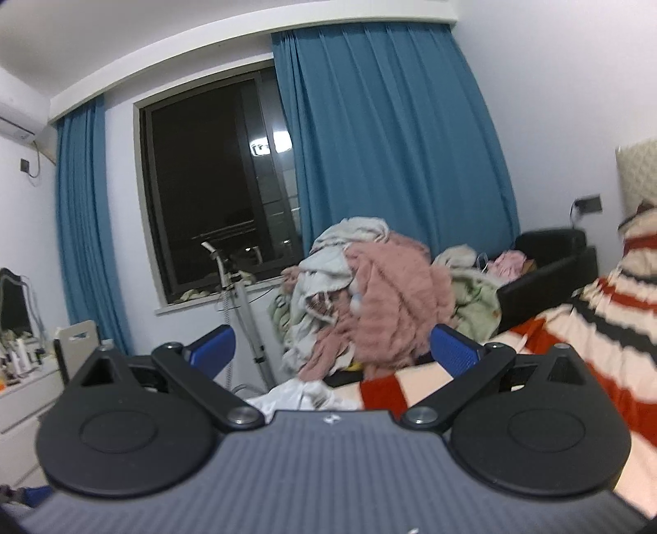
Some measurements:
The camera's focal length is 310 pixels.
- Depth to the white garment at x=301, y=396, please.
- 51 centimetres
- What's the camera's distance to the point at x=178, y=238?
- 179 centimetres
- How far is the point at x=290, y=132 from where the picture was taken?
- 169 centimetres
- Estimate the camera's range to the point at x=273, y=289.
- 169 centimetres
- The point at x=253, y=91 is how far from the camera?
- 183 centimetres
